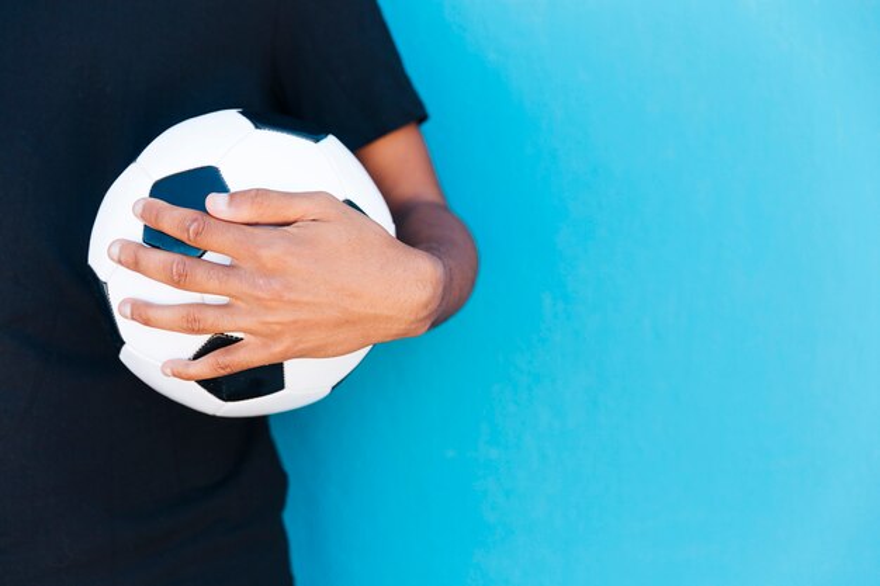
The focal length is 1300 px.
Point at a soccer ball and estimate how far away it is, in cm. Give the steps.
Pixel: (187, 186)
Endpoints: (198, 408), (243, 113)
Size in the image = √((243 - 198)² + (408 - 113)²) = 298 px
Physical size ≈ 21.5 cm
Distance = focal length · physical size / size in the image = 1300 · 21.5 / 298 = 93.8 cm
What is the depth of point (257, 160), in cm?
92.5
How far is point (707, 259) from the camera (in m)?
1.155
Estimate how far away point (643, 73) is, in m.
1.181
